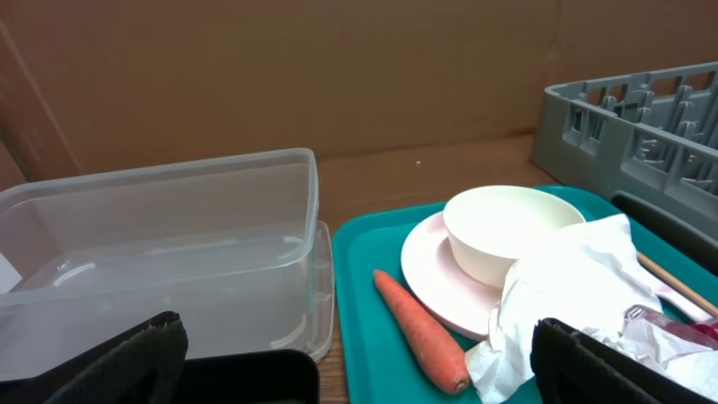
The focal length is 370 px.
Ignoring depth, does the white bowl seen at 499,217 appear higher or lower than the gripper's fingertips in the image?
Higher

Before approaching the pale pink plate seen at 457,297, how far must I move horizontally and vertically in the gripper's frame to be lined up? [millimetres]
Right 82 millimetres, down 135 millimetres

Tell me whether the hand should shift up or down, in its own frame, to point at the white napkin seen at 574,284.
Down

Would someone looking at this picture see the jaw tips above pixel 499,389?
Yes

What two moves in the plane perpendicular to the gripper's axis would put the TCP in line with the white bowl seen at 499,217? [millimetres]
Right 128 millimetres, down 86 millimetres

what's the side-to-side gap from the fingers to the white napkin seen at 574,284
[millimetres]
Right 146 millimetres

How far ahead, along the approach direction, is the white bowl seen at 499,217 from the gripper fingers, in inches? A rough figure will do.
9 inches

